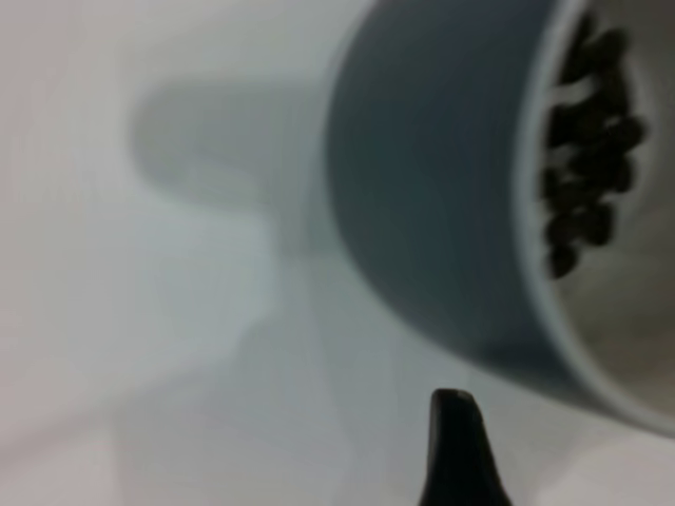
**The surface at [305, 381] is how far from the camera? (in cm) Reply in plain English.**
The surface at [305, 381] sits about 16.8 cm away.

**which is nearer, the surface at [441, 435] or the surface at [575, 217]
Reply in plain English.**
Should be the surface at [441, 435].

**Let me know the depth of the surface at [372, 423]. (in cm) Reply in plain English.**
Maybe 17.5 cm.

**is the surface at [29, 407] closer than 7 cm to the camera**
no

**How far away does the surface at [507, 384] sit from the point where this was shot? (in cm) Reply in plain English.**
18.0 cm.

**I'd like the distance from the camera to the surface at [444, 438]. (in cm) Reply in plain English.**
That's 10.4 cm.

